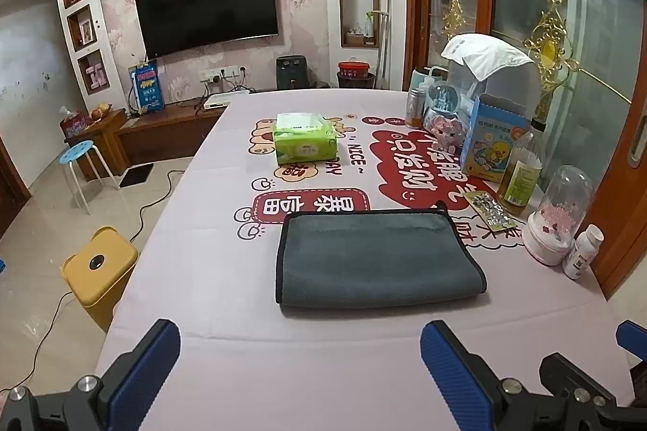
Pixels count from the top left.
Prompt: When the green tissue pack at <305, 145> is pulled away from the yellow stool at <100, 263>, which side of the green tissue pack at <305, 145> goes last, left or right? Answer in JSON.
Response: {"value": "left"}

Prompt: Is it correct to say that the yellow stool at <100, 263> sits nearer to the camera than the green tissue pack at <305, 145>? Answer in JSON.
Response: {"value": "no"}

Prompt: Which way should the gripper drift, right or left, to bump into the yellow stool at <100, 263>? Answer in JSON.
Response: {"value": "left"}

Prompt: Does the green tissue pack at <305, 145> miss out on being the more distant of it and the yellow stool at <100, 263> from the lens? Answer in JSON.
Response: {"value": "yes"}

